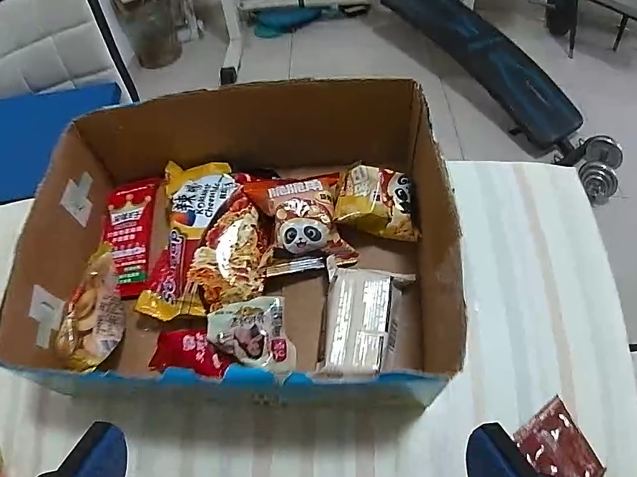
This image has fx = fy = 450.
### Please work out how wide the noodle packet near x=376, y=198 is.
The width across the noodle packet near x=376, y=198 works out to 2.6 inches.

### distance from camera to the cardboard box near x=296, y=127?
From the viewpoint of this photo, the cardboard box near x=296, y=127 is 16.0 inches away.

### What's the distance to the noodle packet near x=376, y=198 from the camera position?
The distance between the lens and the noodle packet near x=376, y=198 is 14.5 inches.

